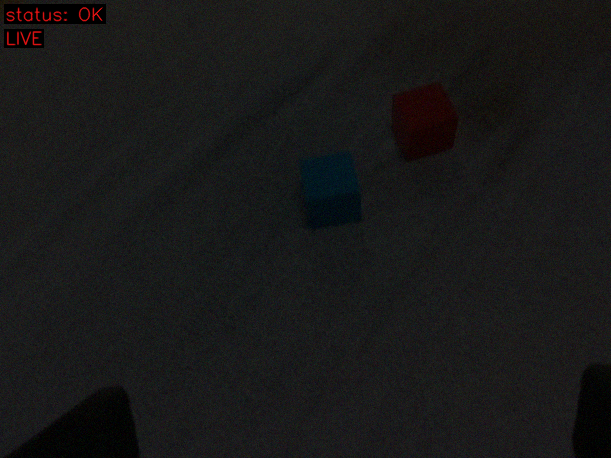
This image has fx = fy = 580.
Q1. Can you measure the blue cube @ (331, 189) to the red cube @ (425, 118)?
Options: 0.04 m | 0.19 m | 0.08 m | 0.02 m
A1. 0.08 m

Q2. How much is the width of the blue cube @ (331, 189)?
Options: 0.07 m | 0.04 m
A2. 0.04 m

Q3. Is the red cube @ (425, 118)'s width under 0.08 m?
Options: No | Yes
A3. Yes

